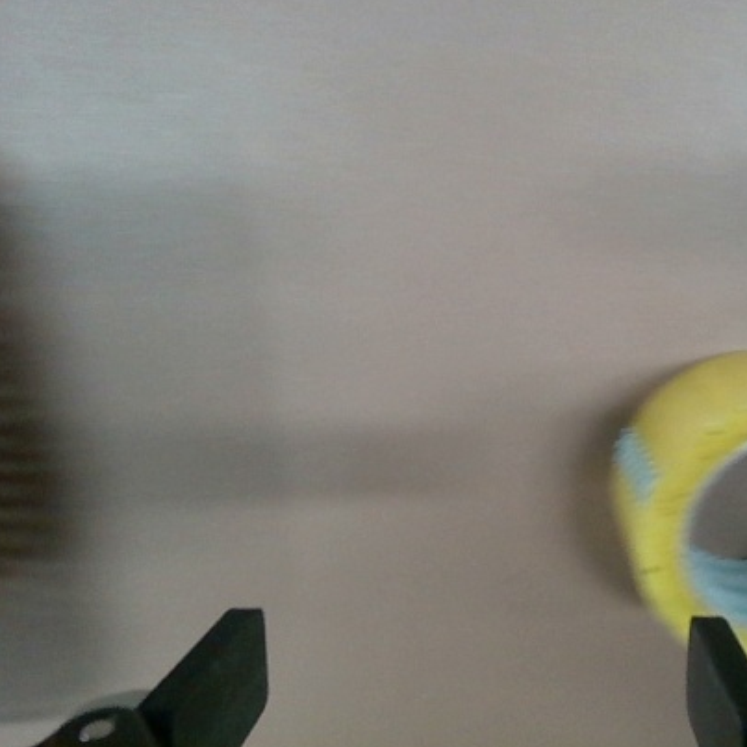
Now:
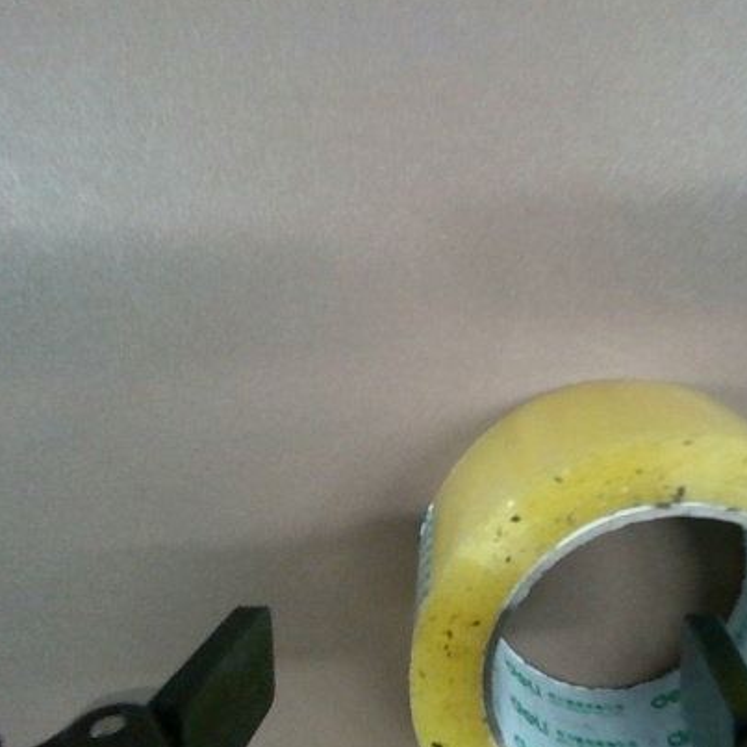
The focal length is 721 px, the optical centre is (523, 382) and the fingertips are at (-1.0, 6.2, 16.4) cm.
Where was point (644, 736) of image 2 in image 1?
out of view
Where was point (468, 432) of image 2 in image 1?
[651, 380]
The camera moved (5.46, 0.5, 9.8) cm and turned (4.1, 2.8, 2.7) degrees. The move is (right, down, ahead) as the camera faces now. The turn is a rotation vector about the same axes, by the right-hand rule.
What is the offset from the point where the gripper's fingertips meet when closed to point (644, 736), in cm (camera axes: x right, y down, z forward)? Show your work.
In image 1: out of view, so can't triangulate
Depth by eye ≈ 19.0 cm
Right of the camera = (x - centre x) × depth / focal length = (644 - 523) × 19.0 / 721 = 3.2 cm
Down from the camera = (y - centre y) × depth / focal length = (736 - 382) × 19.0 / 721 = 9.3 cm
From the fingertips = (right, down, depth) - fingertips = (3.2, 9.3, 19.0) - (-1.0, 6.2, 16.4) = (4.2, 3.1, 2.6) cm
Between the fingers? no
